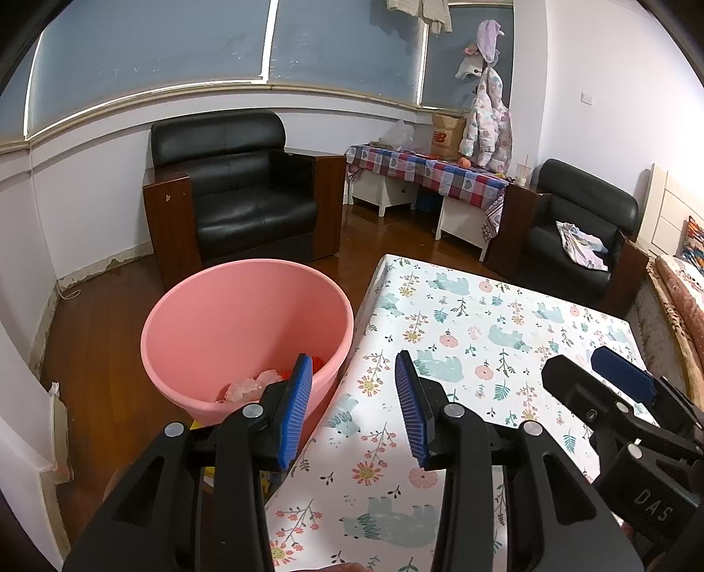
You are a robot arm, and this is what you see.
> Depth reading at the checked cloth at [422, 168]?
1.61m
> The point at [221, 257] and the pink plastic bucket at [247, 317]: distance?
0.75m
> Estimate the distance between the camera and the pink plastic bucket at [247, 317].
0.36m
> Who's farther from the camera here, the point at [221, 257] or the black armchair at [238, 197]?
the black armchair at [238, 197]
